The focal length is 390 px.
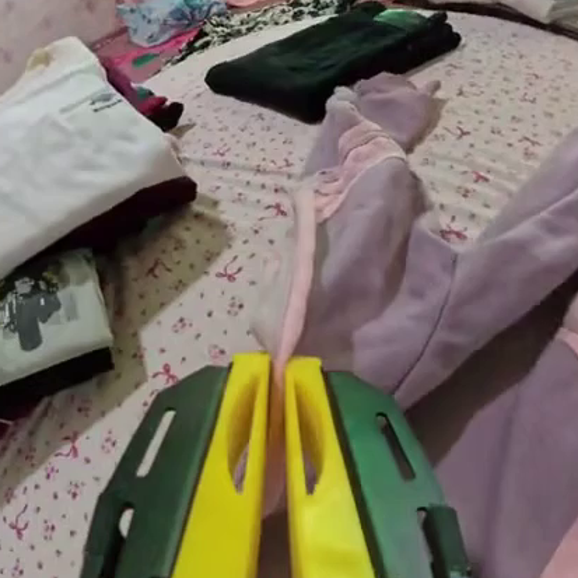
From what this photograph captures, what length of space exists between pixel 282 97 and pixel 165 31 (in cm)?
122.9

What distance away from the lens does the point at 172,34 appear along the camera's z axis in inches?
53.77

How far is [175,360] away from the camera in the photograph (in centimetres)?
32.7

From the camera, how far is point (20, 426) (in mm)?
324

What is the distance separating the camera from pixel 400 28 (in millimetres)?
568

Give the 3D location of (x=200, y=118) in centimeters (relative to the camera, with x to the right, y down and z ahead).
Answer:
(-13.9, -28.0, 60.6)

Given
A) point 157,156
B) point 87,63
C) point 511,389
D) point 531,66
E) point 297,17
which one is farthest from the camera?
point 297,17

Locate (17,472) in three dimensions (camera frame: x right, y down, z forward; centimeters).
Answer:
(-26.3, 16.6, 29.3)

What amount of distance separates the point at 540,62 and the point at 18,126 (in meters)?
0.74

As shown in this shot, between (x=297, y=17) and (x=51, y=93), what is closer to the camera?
(x=51, y=93)

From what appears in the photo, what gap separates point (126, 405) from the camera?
0.31 m

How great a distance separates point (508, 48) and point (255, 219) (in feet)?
1.89

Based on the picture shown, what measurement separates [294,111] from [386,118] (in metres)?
0.13

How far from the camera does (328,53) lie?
0.56 m

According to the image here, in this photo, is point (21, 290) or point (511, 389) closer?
point (511, 389)

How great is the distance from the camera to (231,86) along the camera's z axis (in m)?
0.60

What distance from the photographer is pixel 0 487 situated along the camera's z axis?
11.28 inches

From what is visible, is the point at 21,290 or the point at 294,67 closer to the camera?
the point at 21,290

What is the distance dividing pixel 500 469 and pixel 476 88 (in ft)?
1.67

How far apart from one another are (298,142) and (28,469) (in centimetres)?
47.7

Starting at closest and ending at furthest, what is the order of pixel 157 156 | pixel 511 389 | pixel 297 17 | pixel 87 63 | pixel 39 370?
pixel 511 389, pixel 39 370, pixel 157 156, pixel 87 63, pixel 297 17

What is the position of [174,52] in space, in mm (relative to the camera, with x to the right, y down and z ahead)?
(-387, -843, 1234)

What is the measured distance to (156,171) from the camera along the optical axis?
1.128 ft
